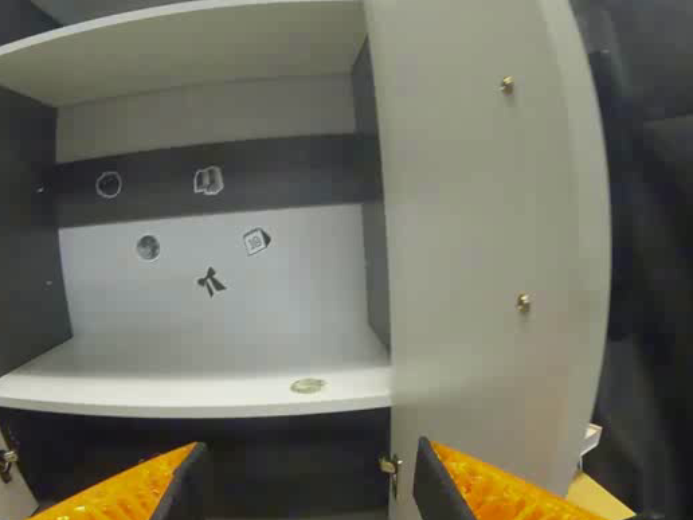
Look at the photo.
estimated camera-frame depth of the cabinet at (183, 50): 45.1 cm
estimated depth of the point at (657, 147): 65.9 cm
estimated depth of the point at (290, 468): 49.8 cm
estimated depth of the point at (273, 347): 53.5 cm
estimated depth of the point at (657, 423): 71.1 cm
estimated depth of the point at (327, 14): 39.7 cm
